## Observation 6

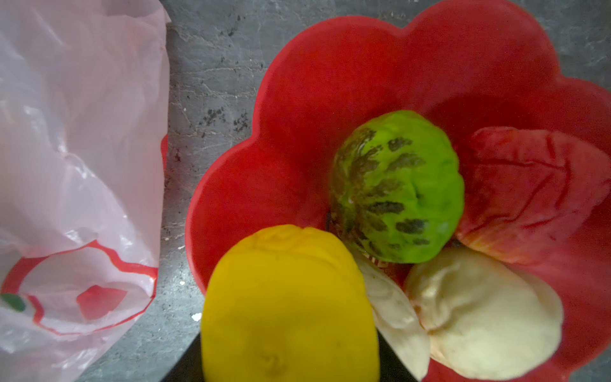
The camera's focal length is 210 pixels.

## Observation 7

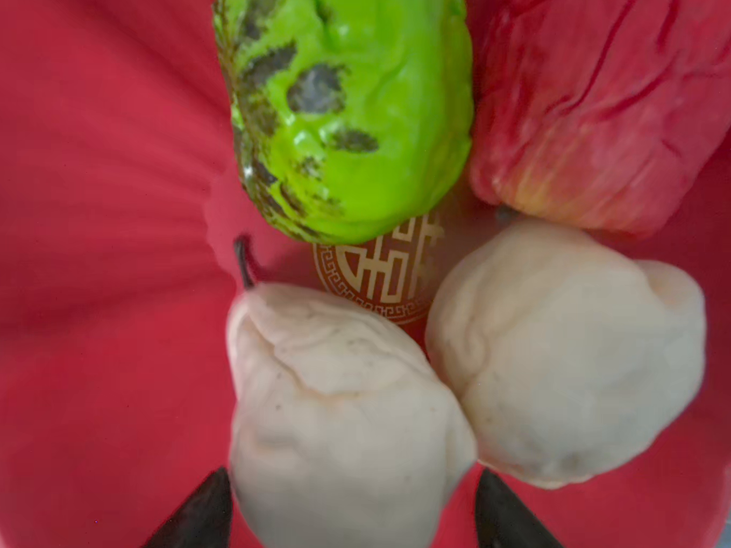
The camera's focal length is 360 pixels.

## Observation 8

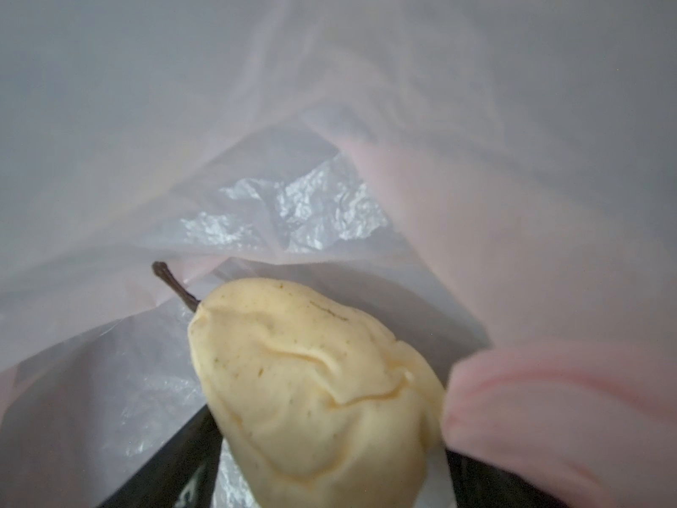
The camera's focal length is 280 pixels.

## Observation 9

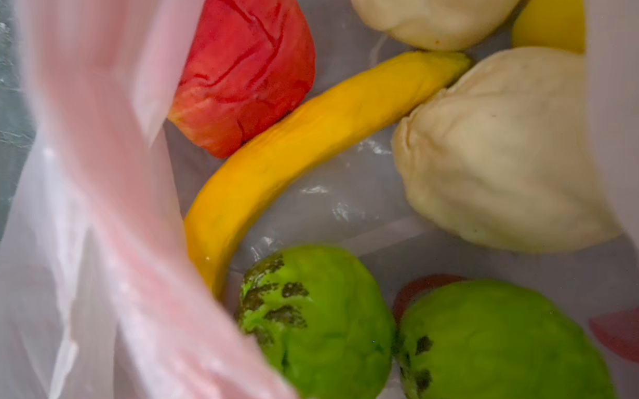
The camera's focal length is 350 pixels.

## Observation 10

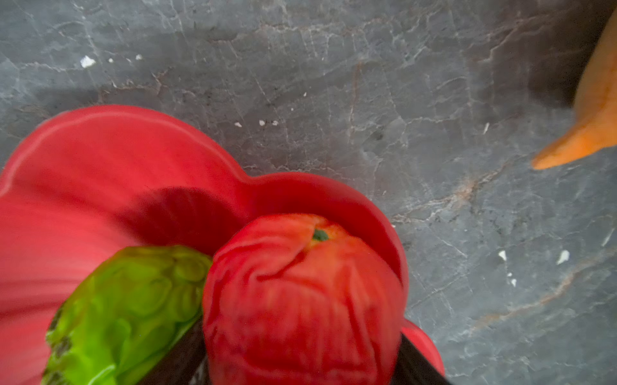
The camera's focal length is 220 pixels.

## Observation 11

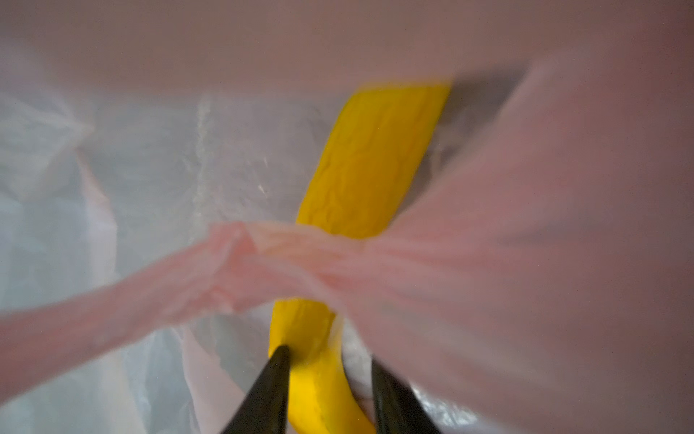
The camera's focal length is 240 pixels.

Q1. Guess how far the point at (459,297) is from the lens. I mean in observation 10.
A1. About 15.8 cm.

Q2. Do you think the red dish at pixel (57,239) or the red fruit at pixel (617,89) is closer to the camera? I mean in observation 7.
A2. The red fruit.

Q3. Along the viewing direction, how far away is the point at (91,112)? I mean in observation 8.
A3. About 17.4 cm.

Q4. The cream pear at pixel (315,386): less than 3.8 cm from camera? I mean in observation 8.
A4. No.

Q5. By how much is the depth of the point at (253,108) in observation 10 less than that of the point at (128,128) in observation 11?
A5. 2.0 cm.

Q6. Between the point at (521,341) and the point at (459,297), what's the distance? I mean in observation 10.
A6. About 7.1 cm.

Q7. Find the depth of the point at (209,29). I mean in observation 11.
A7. About 9.7 cm.

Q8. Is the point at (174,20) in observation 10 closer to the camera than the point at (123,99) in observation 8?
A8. Yes.

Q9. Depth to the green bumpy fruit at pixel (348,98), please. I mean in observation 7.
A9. About 6.6 cm.

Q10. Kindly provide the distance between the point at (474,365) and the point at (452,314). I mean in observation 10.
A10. About 5.3 cm.

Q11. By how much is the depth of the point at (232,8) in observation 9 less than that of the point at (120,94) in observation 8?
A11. 4.4 cm.

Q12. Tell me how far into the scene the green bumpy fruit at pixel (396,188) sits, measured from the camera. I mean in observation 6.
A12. About 9.2 cm.

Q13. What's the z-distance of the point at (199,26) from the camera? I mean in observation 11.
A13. About 9.9 cm.

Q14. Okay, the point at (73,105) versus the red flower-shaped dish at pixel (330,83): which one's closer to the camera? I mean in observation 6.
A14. The point at (73,105).

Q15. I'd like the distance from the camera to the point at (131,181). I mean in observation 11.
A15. About 16.1 cm.

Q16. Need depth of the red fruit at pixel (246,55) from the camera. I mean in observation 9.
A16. About 13.6 cm.

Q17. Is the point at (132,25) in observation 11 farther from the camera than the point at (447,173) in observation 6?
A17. Yes.

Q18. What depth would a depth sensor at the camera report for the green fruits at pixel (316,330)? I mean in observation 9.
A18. About 12.0 cm.

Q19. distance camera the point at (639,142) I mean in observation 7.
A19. About 8.2 cm.

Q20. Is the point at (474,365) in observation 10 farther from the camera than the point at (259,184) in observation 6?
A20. Yes.

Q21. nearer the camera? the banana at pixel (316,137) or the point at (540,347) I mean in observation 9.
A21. The point at (540,347).

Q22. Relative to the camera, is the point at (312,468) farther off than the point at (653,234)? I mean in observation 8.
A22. No.

